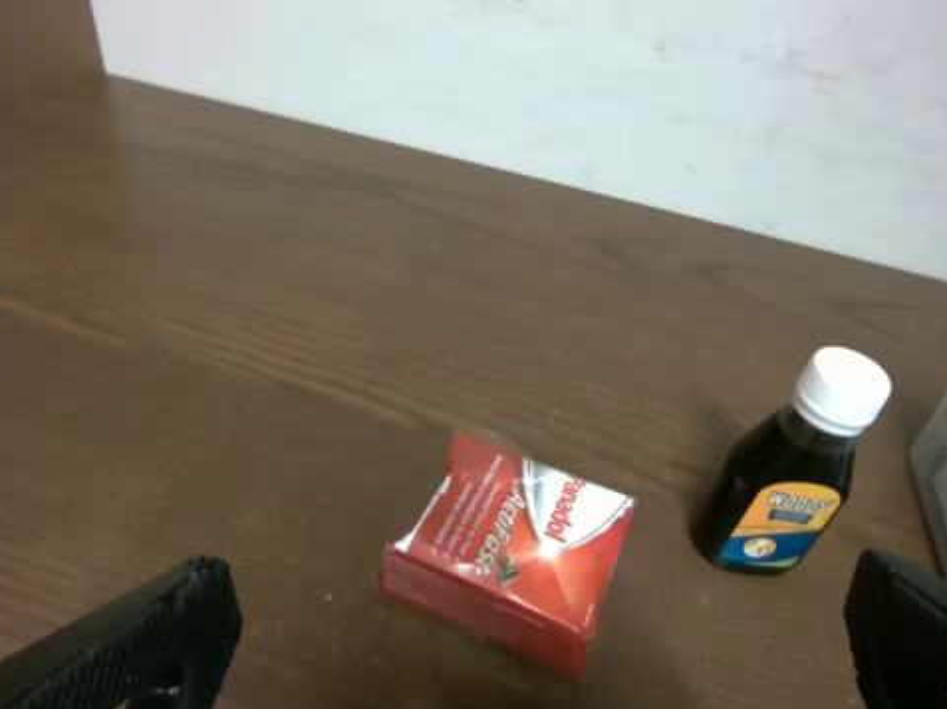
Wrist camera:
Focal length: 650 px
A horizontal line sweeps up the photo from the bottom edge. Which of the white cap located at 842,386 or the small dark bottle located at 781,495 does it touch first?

the small dark bottle

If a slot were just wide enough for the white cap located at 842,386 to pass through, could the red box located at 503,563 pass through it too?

no

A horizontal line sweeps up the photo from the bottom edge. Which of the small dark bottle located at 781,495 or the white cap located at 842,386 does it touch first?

the small dark bottle

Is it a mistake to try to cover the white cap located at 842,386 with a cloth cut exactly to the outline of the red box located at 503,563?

no

